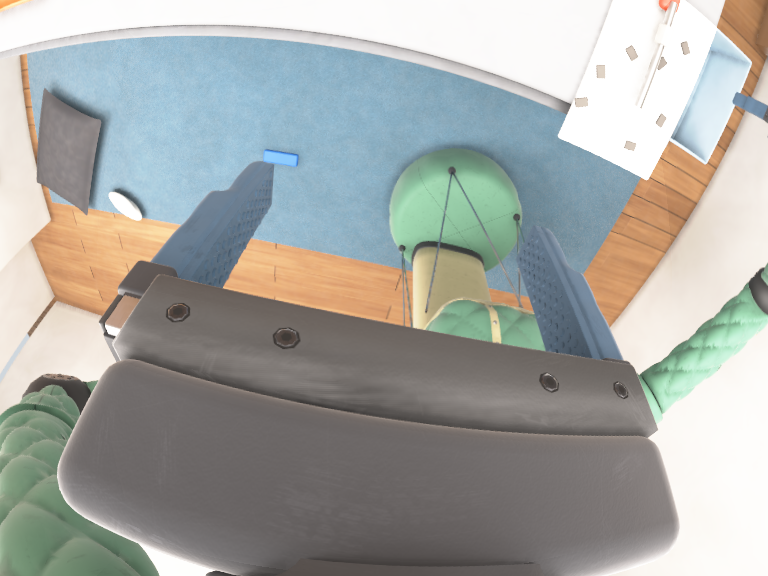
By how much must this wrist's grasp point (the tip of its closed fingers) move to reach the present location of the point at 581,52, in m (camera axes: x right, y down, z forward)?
(0.330, -0.372, 0.325)

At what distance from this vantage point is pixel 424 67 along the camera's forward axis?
1.146 m

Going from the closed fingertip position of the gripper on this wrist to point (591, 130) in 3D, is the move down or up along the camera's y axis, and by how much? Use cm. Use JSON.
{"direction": "up", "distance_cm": 25.9}

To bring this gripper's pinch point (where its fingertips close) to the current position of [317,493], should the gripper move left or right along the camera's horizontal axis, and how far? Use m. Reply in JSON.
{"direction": "left", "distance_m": 0.017}

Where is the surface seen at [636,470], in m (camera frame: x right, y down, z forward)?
(0.048, 0.035, 0.052)

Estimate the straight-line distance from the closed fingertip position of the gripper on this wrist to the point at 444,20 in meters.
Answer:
0.518

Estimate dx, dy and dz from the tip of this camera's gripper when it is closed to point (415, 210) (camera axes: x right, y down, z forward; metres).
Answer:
(0.106, -0.249, 1.156)

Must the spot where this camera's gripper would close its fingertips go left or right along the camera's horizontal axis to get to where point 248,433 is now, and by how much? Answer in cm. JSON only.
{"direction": "left", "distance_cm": 2.7}

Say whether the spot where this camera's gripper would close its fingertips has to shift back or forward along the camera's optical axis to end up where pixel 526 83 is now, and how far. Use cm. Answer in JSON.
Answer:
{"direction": "forward", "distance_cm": 38.3}

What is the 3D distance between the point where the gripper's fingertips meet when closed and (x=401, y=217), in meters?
1.205

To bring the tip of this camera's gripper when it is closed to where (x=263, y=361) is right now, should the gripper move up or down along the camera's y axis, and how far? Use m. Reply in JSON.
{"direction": "down", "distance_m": 0.044}

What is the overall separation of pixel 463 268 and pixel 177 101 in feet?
4.453

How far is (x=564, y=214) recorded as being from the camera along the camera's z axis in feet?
4.914

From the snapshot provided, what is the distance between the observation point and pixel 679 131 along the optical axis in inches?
44.63

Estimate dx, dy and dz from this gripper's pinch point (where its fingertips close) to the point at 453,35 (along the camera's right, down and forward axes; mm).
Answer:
(104, -376, 339)

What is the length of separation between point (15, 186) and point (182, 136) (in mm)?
1193

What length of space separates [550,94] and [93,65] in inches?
71.61

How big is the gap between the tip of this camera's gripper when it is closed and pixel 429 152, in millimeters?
1331

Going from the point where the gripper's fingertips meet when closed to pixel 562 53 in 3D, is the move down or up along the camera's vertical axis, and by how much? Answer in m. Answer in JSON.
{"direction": "up", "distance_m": 0.366}

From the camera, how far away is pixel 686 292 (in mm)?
1398
